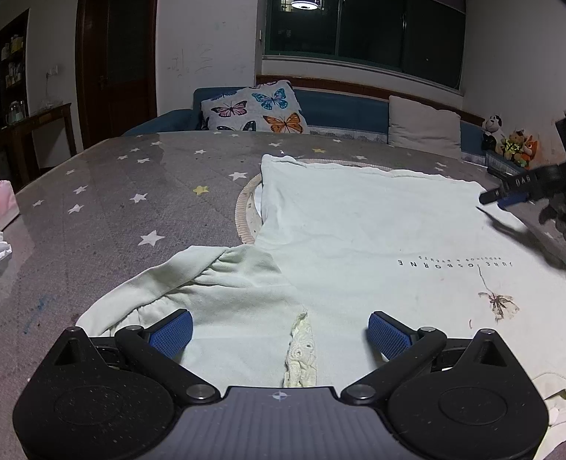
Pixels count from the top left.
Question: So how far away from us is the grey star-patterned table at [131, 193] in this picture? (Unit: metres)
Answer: 0.303 m.

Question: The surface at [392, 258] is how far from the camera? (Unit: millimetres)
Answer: 220 mm.

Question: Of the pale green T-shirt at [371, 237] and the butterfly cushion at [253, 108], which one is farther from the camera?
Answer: The butterfly cushion.

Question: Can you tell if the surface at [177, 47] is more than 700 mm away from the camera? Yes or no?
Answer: Yes.

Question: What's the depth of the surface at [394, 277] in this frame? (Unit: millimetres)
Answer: 198 mm.

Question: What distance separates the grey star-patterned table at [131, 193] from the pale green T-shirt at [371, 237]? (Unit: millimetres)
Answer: 280 mm.

